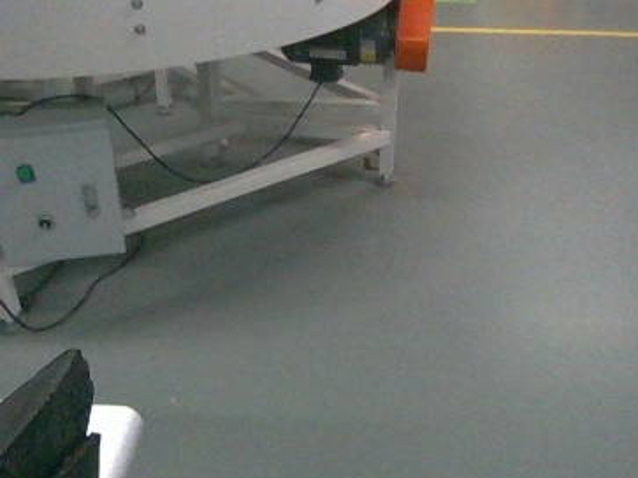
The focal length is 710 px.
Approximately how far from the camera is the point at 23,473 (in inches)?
3.22

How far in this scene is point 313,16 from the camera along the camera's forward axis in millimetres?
1455

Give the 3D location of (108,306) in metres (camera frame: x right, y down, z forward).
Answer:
(-0.502, 0.160, 1.707)

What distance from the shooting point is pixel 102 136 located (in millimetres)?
1444

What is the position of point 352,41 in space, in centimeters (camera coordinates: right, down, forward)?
(8.5, -50.7, 179.4)

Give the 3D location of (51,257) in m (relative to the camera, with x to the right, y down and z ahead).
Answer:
(-0.581, 0.039, 1.553)

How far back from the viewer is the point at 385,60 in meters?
1.808

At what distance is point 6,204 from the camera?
4.775 feet

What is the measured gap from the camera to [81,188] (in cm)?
148.7

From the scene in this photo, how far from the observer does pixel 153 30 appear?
1286 millimetres

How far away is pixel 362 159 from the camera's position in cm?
231.2

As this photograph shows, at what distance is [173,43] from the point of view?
131.2cm
